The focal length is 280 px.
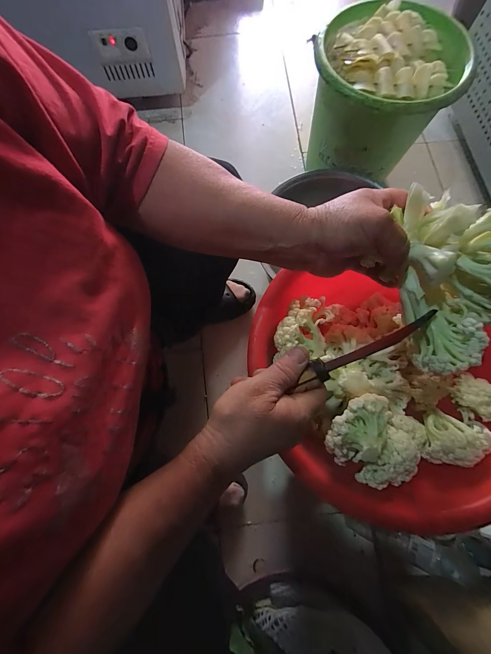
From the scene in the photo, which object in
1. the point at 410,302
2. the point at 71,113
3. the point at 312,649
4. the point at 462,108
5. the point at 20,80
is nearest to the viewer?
the point at 20,80

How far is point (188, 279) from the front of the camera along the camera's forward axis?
0.636 metres

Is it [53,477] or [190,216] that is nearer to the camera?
[53,477]

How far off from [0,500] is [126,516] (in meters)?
0.092

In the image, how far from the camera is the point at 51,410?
16.8 centimetres

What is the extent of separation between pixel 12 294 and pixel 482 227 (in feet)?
1.180

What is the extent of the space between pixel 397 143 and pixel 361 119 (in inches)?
3.91

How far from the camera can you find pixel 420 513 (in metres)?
0.307

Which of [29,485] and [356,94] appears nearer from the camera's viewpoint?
[29,485]

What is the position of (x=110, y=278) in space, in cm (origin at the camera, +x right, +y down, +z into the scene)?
(-10.5, -3.9, 21.1)

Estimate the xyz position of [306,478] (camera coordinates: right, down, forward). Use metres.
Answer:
(0.068, 0.169, 0.320)

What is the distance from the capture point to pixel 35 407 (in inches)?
6.45

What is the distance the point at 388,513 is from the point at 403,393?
149mm

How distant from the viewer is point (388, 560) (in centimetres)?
59.5

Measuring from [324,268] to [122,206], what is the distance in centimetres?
19.9

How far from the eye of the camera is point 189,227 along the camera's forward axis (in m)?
0.259

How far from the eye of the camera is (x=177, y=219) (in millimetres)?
254

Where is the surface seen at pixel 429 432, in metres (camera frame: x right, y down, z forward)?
(0.230, 0.131, 0.357)

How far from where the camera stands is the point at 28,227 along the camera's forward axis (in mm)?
165

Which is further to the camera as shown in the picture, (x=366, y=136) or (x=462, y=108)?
(x=462, y=108)

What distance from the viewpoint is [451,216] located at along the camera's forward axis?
22.8cm

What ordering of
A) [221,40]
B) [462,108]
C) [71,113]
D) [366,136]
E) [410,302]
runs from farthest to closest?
[221,40]
[462,108]
[366,136]
[410,302]
[71,113]

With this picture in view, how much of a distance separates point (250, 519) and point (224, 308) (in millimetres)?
466
